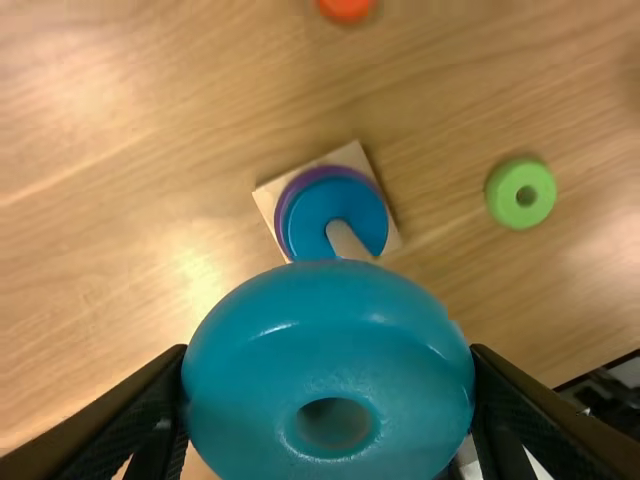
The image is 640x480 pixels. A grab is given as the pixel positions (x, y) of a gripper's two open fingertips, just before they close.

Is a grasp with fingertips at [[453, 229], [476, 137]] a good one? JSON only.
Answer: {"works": false, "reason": "misses"}

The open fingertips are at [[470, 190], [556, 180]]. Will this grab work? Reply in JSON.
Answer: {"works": true}

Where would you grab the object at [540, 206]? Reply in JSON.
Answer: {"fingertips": [[501, 237], [525, 146]]}

